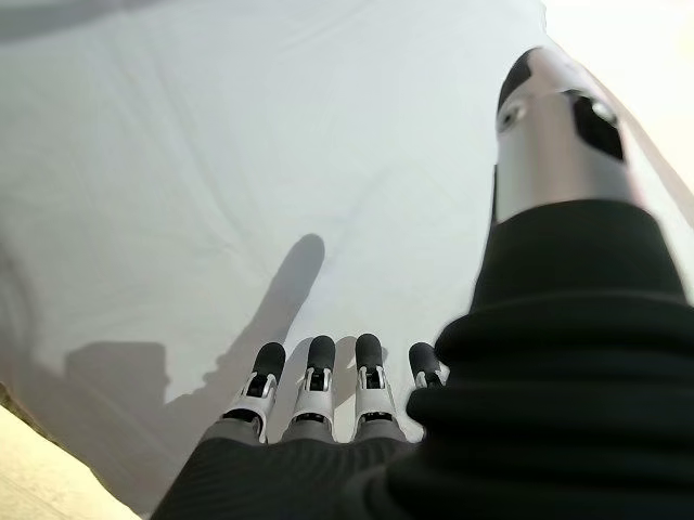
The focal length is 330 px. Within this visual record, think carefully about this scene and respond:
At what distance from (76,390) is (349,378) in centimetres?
14.3

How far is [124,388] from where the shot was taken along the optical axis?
0.17 meters

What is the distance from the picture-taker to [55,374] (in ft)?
0.56

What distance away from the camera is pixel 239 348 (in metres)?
0.18

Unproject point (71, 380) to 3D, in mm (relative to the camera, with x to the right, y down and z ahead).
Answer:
(-139, 60, 172)

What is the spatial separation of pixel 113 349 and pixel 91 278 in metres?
0.04

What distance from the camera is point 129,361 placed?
6.81 inches

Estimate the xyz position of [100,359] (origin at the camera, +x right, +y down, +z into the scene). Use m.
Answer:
(-0.122, 0.048, 0.171)

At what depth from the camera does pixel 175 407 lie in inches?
7.11

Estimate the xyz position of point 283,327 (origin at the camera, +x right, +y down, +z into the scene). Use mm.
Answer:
(-31, 34, 182)

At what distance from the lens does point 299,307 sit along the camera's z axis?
0.18m

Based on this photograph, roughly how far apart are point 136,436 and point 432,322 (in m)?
0.17

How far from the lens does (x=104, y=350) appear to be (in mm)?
170

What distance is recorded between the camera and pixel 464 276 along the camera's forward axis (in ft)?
0.63

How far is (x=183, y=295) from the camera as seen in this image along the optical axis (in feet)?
0.56
